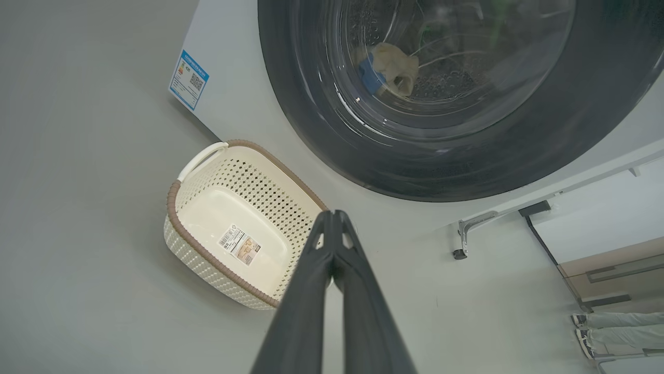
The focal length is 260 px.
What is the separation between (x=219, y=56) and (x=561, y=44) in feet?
1.680

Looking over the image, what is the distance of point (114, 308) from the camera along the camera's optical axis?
35.0cm

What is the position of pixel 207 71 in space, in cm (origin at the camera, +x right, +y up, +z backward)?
(-23.6, 21.1, -47.7)

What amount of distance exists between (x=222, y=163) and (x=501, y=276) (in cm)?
171.7

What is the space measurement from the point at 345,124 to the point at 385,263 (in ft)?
1.805

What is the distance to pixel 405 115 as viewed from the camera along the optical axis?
43.9 centimetres

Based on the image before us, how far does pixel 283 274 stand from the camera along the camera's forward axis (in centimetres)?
53.5

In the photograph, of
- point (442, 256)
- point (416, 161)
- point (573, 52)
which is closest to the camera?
point (573, 52)

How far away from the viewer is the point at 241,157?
48.8 cm

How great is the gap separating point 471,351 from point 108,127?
4.173 ft

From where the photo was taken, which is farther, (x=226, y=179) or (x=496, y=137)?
(x=226, y=179)

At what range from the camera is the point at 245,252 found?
0.509m

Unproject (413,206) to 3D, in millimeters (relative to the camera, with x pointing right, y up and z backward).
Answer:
(161, -49, -492)

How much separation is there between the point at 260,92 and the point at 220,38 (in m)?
0.109

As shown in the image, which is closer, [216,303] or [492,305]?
[216,303]

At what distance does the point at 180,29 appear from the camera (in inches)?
26.51

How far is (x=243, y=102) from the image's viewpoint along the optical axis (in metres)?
0.488

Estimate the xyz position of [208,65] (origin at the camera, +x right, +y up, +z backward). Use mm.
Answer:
(-230, 218, -468)

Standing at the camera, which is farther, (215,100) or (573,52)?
(215,100)

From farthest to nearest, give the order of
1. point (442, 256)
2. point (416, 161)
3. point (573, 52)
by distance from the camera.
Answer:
point (442, 256)
point (416, 161)
point (573, 52)

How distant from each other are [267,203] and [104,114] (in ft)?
1.149

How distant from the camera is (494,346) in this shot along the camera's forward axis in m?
1.042

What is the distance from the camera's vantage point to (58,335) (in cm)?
29.8
